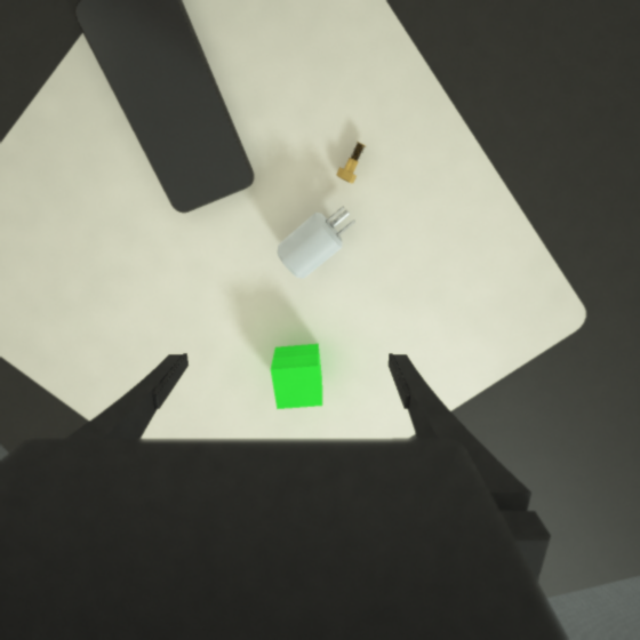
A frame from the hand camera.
<question>Range to the point at 527,105?</question>
<answer>0.278 m</answer>
<question>Is the gripper's aim off the plug by no more than 0.041 m?</question>
<answer>yes</answer>
<question>Which one are the fingertips closer to: the bolt or the phone?</question>
<answer>the bolt</answer>
<question>What is the fingertip distance to the block?</question>
<answer>0.186 m</answer>
<question>Which way is the point at 132,44 from the gripper, left or right?</question>
<answer>left</answer>
<question>Do we move right or left to line up with the point at 460,149?</question>
<answer>right</answer>
<question>I need to point straight at the point at 527,105. How much left/right, how much up/down?</question>
<answer>0.160 m to the right / 0.107 m up</answer>
